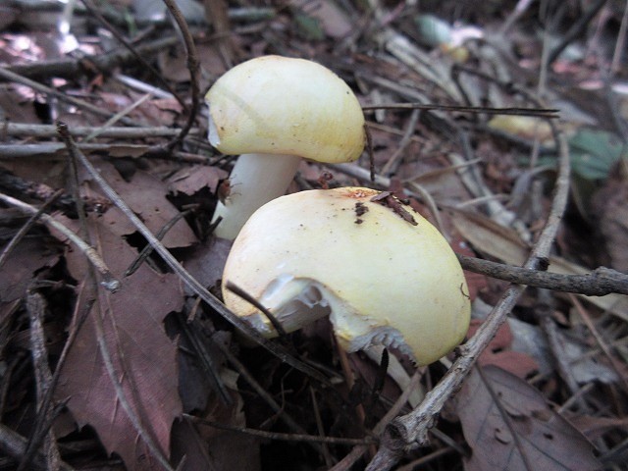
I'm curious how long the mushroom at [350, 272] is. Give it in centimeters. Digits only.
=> 5.5
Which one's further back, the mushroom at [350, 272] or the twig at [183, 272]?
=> twig
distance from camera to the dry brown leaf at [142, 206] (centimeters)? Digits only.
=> 16.3
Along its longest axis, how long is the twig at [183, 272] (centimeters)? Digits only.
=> 9.5
